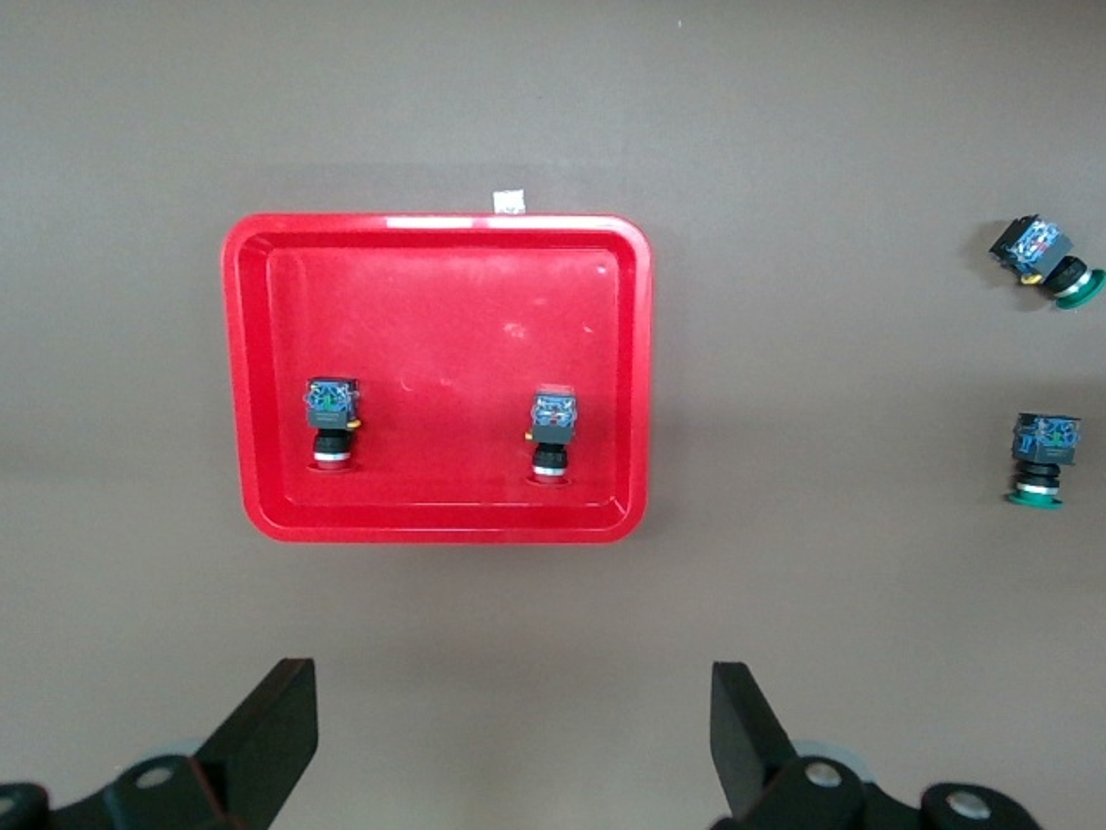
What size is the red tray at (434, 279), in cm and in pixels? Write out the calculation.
Actual size ≈ 33.1 cm
Opposite edges: (230, 376), (650, 376)
Size in the image = 650 - 230 = 420 px
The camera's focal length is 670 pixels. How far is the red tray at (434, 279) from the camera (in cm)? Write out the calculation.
Distance from the camera = focal length * actual size / size in the image = 670 * 33.1 / 420 = 52.8 cm
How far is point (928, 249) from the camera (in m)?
0.541
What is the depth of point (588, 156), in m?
0.523
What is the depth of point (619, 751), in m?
0.626
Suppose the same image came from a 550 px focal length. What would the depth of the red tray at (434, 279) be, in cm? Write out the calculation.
Distance from the camera = focal length * actual size / size in the image = 550 * 33.1 / 420 = 43.3 cm
